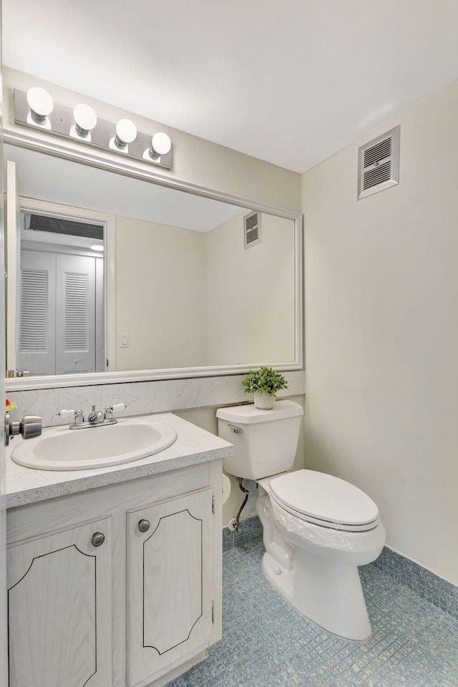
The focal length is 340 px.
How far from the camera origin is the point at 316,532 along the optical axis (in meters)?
1.30

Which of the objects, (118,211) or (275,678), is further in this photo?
(118,211)

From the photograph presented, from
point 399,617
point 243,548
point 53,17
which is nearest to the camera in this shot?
point 53,17

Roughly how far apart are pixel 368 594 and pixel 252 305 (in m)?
1.52

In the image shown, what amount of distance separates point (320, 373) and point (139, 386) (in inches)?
41.9

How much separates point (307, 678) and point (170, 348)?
4.45ft

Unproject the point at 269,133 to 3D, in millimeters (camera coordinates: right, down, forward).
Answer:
(205, -1066, 1728)

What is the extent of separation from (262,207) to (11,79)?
124cm

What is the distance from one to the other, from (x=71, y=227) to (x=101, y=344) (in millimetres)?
504

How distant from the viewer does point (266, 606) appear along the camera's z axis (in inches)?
58.3

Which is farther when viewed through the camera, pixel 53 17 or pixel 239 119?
pixel 239 119

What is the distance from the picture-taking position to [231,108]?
1.55m

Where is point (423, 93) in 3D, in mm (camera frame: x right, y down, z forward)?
(830, -1068, 1453)

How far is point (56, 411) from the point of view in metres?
1.35

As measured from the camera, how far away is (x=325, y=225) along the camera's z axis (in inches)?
77.5

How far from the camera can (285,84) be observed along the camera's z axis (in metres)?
1.41

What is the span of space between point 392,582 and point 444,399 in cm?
92

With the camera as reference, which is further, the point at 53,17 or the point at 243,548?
the point at 243,548

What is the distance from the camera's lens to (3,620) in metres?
0.78

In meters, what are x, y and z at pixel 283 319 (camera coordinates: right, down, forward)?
(0.33, -0.15, 2.08)

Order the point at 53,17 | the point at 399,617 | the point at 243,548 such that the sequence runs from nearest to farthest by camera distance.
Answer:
the point at 53,17, the point at 399,617, the point at 243,548

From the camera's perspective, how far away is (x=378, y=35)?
47.1 inches

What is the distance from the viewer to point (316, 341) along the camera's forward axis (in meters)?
2.05
